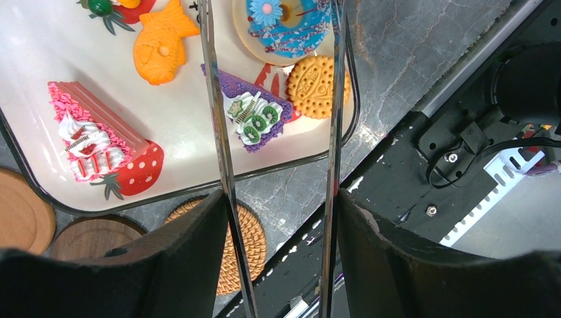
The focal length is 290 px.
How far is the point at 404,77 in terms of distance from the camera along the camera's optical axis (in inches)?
9.66

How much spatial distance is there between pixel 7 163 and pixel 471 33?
398 mm

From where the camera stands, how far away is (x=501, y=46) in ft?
0.794

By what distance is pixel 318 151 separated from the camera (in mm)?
237

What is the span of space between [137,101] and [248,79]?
0.088m

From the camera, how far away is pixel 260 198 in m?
0.260

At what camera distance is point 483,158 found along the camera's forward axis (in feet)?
0.850

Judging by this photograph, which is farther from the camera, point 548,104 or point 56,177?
point 56,177

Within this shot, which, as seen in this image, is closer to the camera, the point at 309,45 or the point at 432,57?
the point at 309,45

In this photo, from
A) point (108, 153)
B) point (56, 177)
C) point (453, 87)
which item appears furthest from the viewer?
point (453, 87)

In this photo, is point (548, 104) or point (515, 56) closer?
point (548, 104)

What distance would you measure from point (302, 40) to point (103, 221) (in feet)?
0.717

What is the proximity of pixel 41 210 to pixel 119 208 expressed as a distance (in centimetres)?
6.5

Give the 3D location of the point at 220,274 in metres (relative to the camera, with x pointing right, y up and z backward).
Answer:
(-0.056, -0.109, -0.270)

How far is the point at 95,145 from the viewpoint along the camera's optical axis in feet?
0.646

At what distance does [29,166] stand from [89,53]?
9.7 cm

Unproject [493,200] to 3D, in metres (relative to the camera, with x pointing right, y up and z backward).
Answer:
(0.213, -0.042, -0.282)

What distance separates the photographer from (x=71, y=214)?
0.248m

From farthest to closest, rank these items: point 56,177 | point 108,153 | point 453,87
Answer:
point 453,87 → point 56,177 → point 108,153

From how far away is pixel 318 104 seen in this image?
0.225 metres

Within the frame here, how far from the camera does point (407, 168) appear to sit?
265 millimetres

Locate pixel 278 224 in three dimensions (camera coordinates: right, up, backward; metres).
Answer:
(-0.002, -0.060, -0.268)

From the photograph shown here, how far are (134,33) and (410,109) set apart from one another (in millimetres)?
232
